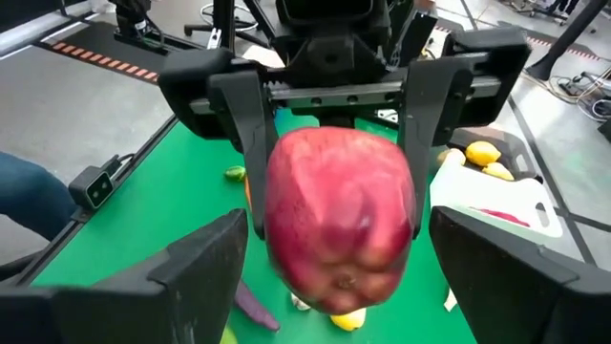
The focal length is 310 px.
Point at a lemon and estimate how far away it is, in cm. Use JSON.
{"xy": [482, 152], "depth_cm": 68.1}
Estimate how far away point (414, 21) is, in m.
2.312
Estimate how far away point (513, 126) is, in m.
2.663
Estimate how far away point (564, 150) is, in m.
2.571
